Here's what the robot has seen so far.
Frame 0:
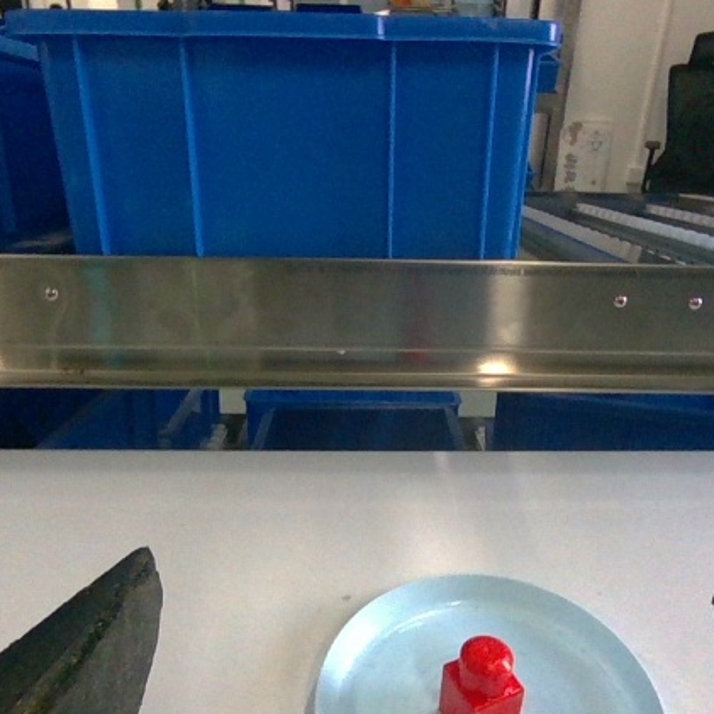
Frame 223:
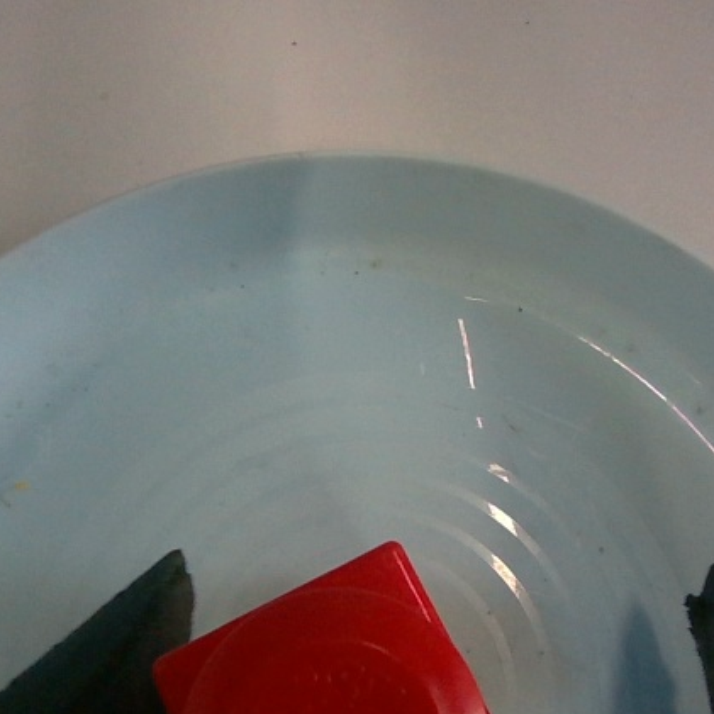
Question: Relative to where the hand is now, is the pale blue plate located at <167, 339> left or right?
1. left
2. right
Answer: 1

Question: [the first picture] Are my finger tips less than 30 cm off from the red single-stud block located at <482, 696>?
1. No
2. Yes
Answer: 2

